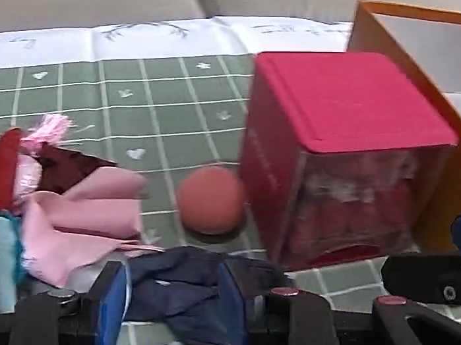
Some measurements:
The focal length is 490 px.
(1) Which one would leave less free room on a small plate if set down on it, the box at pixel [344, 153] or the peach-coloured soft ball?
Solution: the box
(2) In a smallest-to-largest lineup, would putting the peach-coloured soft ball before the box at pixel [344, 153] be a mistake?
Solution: no
